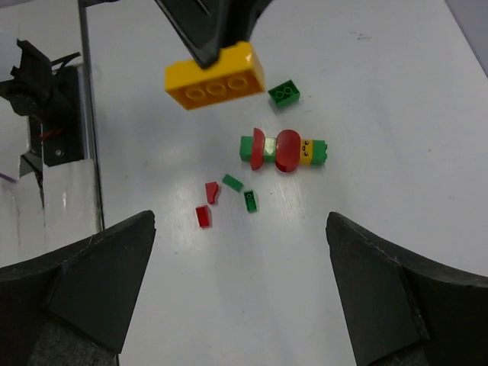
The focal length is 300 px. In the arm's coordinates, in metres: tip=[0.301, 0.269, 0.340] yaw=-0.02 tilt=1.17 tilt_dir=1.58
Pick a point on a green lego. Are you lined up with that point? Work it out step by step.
Green lego: at (284, 92)
Where the gripper would land if lowered vertically: (263, 255)
Gap right in the image ≈ 0.038 m
Gap up in the image ≈ 0.272 m
Image right, in the arm's axes = (cos(yaw), sin(yaw)) = (cos(-0.02), sin(-0.02)) = (1.000, -0.020)
Image up, in the arm's axes = (-sin(yaw), cos(yaw)) = (0.020, 1.000)
Move = gap right × image right + gap up × image up = 0.038 × (1.000, -0.020) + 0.272 × (0.020, 1.000) = (0.043, 0.271) m
Goal = tip + move = (0.301, 0.269) + (0.043, 0.271) = (0.344, 0.540) m
Length of the move = √(0.043² + 0.271²) = 0.274 m
Lined up (within 0.02 m)? 0.274 ≥ 0.02, so no
